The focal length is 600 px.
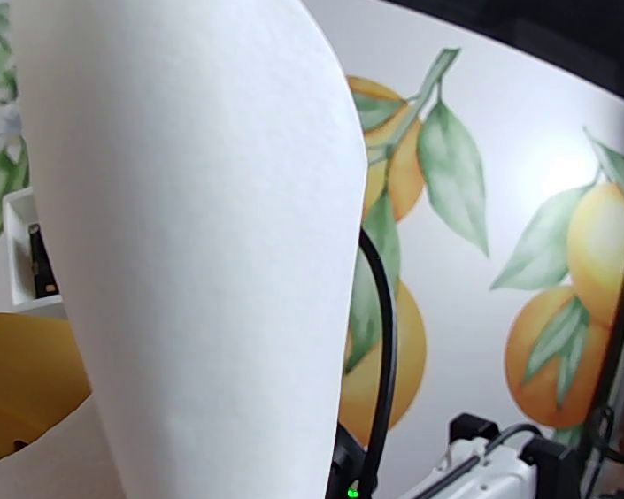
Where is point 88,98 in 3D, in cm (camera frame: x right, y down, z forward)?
(-1.8, -1.3, 4.5)

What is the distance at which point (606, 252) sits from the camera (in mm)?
743

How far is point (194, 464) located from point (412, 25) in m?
0.806

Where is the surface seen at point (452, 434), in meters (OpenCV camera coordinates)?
(0.097, 0.123, 0.382)

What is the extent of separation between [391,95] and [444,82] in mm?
78

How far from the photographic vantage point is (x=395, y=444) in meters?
0.696

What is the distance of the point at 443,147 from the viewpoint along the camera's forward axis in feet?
2.453

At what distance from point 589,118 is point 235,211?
0.847 meters

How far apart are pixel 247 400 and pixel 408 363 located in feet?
2.243

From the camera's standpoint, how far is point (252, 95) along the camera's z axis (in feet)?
0.161

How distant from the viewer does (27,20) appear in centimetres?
4.6

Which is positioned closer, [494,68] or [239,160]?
[239,160]

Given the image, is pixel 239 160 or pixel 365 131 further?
pixel 365 131

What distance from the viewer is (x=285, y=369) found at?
5.1cm

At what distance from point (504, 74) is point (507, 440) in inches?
22.34

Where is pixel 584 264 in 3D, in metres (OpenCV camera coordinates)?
(0.368, 0.015, 0.739)

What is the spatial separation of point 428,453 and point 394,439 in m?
0.049

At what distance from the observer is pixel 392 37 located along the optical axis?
2.509 feet

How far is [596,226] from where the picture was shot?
2.450 ft

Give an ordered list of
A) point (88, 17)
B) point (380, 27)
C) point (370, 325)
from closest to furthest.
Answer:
point (88, 17), point (370, 325), point (380, 27)

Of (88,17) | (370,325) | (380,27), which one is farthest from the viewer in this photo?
(380,27)

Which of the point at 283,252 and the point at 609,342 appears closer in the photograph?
the point at 283,252

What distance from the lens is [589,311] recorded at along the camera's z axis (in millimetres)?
731
